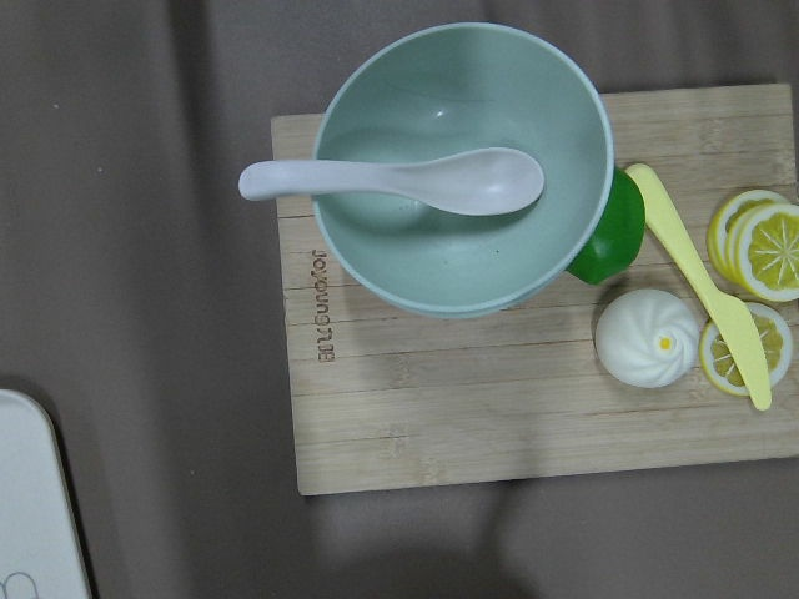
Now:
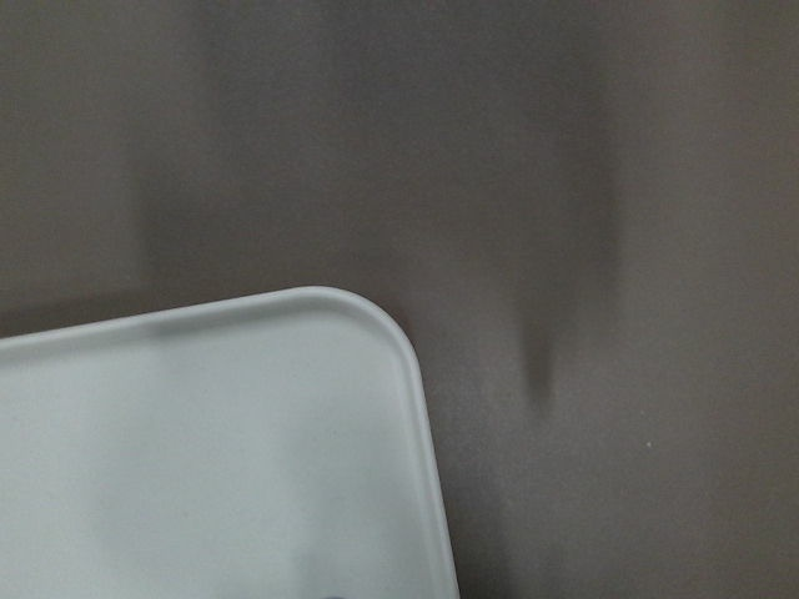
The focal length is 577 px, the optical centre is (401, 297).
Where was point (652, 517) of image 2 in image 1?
[201, 514]
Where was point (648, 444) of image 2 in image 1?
[193, 471]
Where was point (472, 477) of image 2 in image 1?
[98, 493]
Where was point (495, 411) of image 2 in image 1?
[108, 454]
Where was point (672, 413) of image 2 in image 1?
[204, 452]
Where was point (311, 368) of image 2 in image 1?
[6, 432]
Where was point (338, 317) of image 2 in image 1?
[21, 403]
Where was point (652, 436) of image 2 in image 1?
[195, 465]
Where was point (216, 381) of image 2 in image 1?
out of view
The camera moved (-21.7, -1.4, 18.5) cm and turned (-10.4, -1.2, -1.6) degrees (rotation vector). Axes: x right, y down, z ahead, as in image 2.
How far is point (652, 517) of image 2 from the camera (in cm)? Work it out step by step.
Same point in image 1: (201, 514)
Lens distortion: small
With the camera's turn undone = (201, 514) rotated by (10.4, 1.2, 1.6) degrees = (219, 395)
Shift in x = 219 - 652 = -433 px
Pixels from centre = 219 - 401 = -182 px
Depth = (focal length * move right - pixels from centre * move ahead) / shift = (577 * (-21.7) - (-182) * 18.5) / (-433) = (-12520.9 - (-3367)) / (-433) = -9153.9 / (-433) = 21.1 cm
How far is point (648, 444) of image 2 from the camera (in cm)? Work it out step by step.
Same point in image 1: (193, 471)
Lens distortion: small
With the camera's turn undone = (193, 471) rotated by (10.4, 1.2, 1.6) degrees = (211, 355)
Shift in x = 211 - 648 = -437 px
Pixels from centre = 211 - 401 = -190 px
Depth = (focal length * move right - pixels from centre * move ahead) / shift = (577 * (-21.7) - (-190) * 18.5) / (-437) = (-12520.9 - (-3515)) / (-437) = -9005.9 / (-437) = 20.6 cm
